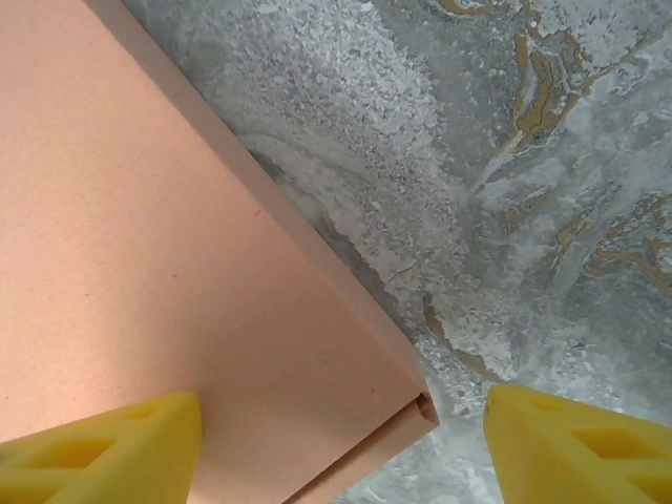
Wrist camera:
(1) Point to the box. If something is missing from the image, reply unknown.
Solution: (158, 263)
